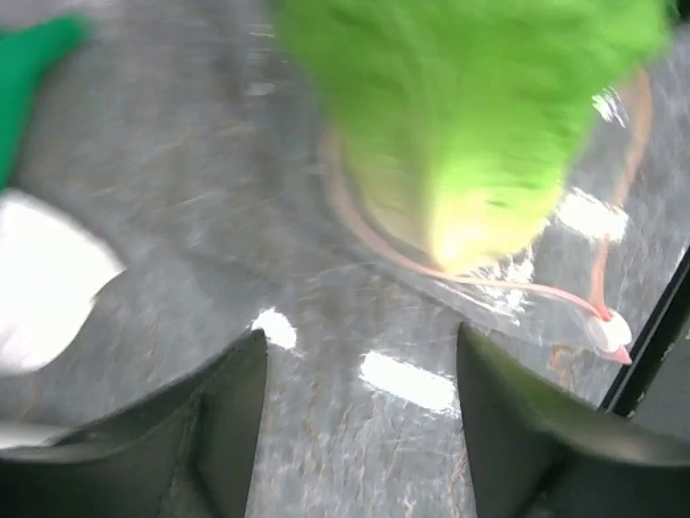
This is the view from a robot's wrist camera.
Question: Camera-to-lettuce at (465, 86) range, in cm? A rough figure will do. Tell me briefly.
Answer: Close to 15 cm.

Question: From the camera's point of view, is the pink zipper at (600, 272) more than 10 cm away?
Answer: Yep.

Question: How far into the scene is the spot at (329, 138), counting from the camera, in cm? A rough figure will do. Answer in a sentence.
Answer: The camera is 26 cm from the spot at (329, 138).

